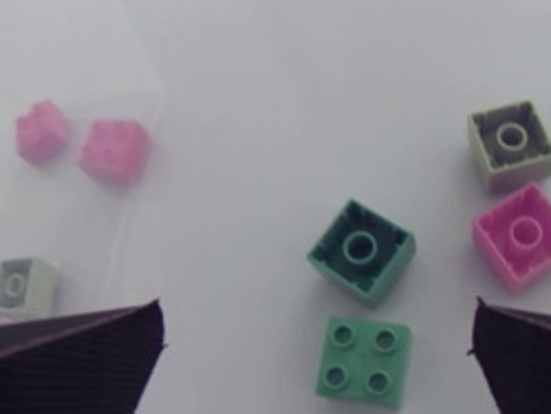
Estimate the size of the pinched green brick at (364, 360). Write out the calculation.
Real size ≈ 3.1 cm
Edge pixels: (323, 354), (404, 366)
Size in pixels = √((404 - 323)² + (366 - 354)²) = 82 px
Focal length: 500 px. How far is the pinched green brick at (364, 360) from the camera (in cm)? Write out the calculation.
Depth = focal length × real size / size in pixels = 500 × 3.1 / 82 = 18.9 cm
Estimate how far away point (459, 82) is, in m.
0.25
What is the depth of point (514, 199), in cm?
18.8
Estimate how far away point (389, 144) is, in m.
0.24
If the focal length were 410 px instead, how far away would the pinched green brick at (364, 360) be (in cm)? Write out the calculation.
Depth = focal length × real size / size in pixels = 410 × 3.1 / 82 = 15.5 cm
